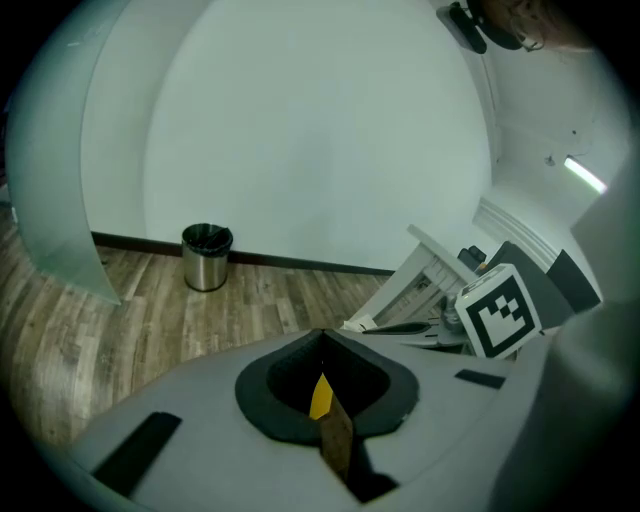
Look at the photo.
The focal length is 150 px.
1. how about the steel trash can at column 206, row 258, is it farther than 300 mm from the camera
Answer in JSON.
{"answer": true}
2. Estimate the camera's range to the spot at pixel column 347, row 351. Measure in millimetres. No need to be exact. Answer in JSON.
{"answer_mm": 78}
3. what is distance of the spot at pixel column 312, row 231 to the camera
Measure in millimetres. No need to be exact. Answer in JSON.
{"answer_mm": 1041}
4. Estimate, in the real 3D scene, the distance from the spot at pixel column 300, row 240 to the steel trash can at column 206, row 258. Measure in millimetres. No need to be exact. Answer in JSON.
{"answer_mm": 613}
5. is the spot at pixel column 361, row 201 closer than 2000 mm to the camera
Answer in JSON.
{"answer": true}
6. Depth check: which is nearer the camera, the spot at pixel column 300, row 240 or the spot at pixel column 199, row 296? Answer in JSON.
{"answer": "spot at pixel column 199, row 296"}
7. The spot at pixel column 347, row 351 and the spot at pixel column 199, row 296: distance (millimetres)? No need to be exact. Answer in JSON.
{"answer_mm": 867}
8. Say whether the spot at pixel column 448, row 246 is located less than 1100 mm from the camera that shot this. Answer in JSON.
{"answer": false}
